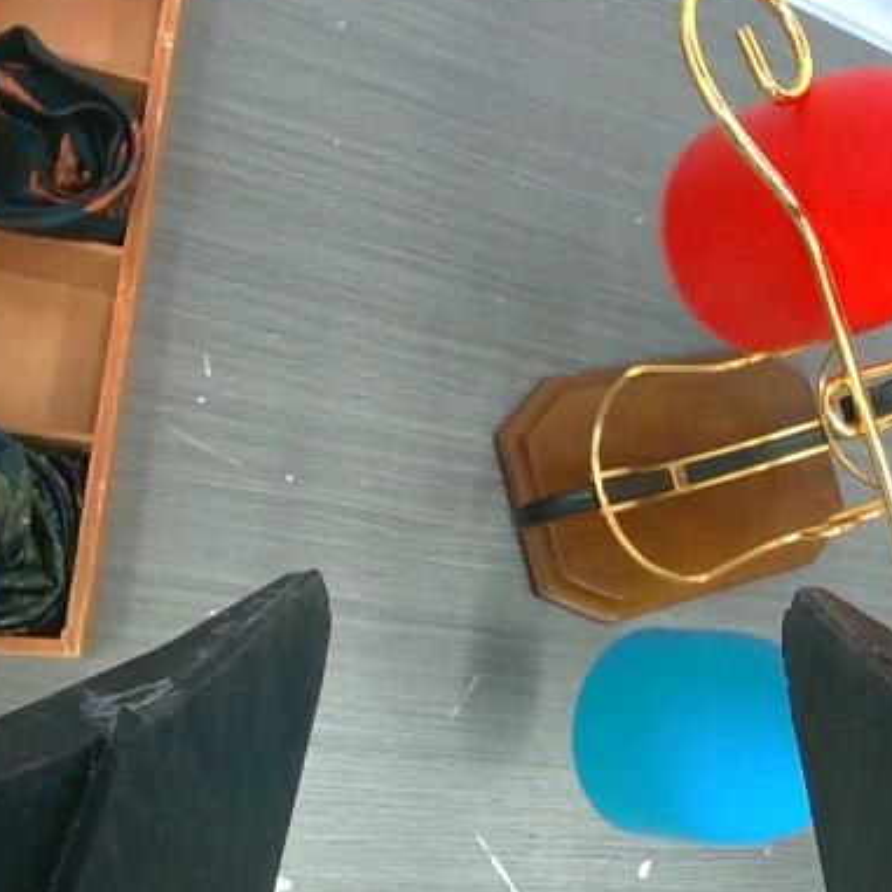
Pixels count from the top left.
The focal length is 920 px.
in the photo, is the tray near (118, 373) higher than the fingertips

yes

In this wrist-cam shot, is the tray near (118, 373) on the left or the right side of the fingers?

left

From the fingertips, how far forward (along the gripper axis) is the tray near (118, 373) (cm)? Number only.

19.9

